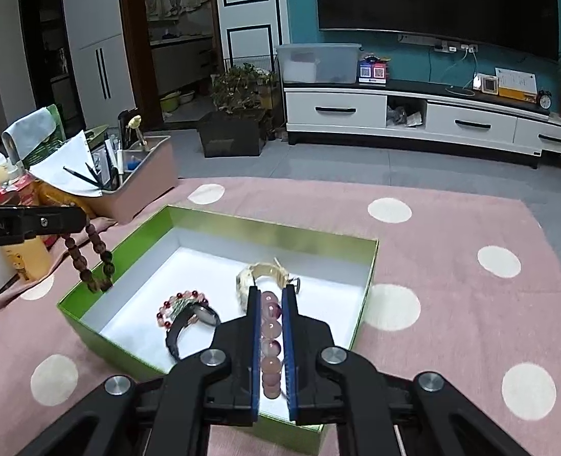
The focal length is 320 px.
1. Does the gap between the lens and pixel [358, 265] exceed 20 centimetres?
yes
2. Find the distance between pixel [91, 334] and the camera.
23.9 centimetres
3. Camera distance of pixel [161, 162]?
56.2 centimetres
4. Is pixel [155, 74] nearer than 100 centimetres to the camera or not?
no
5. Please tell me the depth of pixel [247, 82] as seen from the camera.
184.2 centimetres
